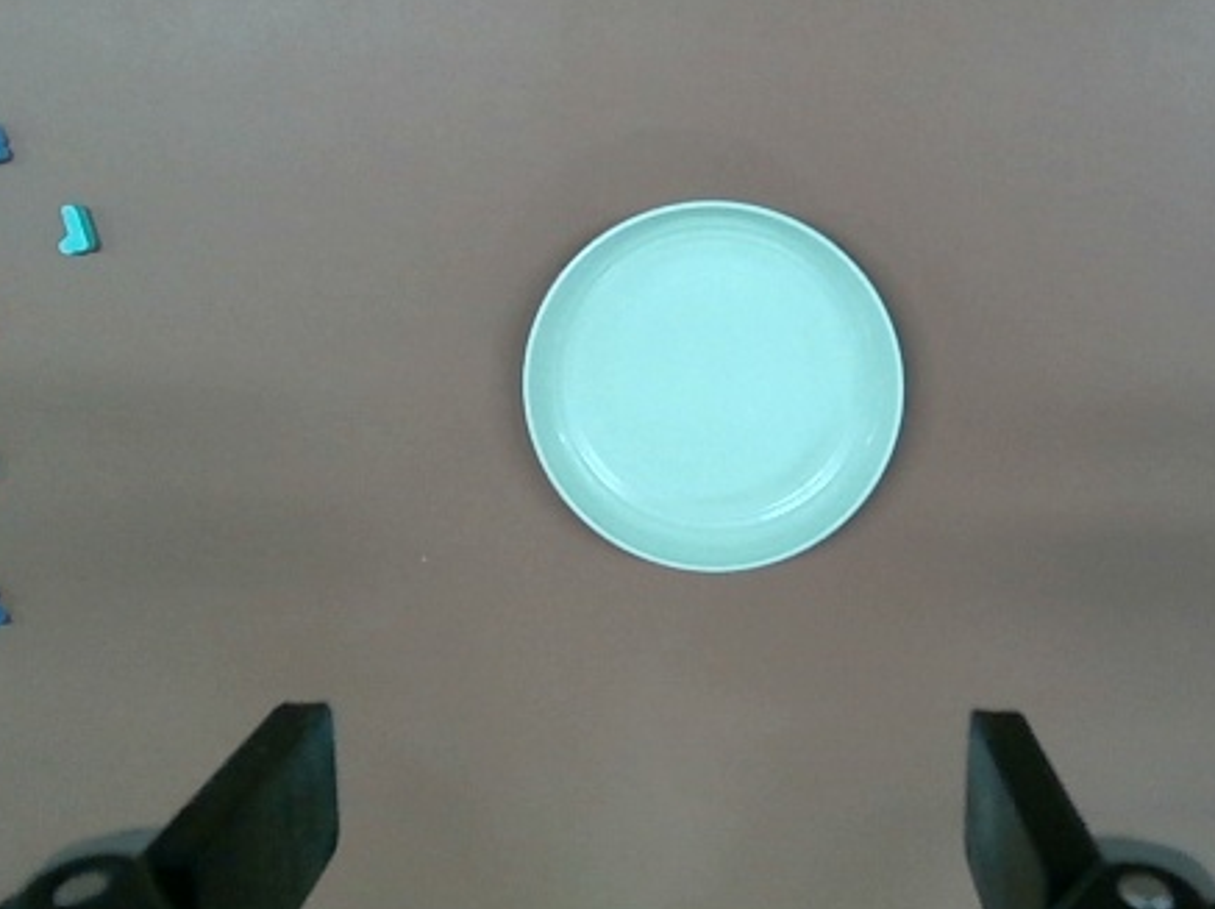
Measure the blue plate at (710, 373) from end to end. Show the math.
True span ≈ 19.8 cm
Opposite edges: (580, 253), (845, 519)
Apparent span = √((845 - 580)² + (519 - 253)²) = 375 px
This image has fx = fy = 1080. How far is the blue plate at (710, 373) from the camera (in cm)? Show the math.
Depth = focal length · true span / apparent span = 1080 · 19.8 / 375 = 57.0 cm
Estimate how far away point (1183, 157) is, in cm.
55.6
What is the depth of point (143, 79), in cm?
56.1
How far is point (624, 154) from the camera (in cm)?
56.3
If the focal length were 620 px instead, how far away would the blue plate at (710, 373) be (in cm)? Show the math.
Depth = focal length · true span / apparent span = 620 · 19.8 / 375 = 32.7 cm
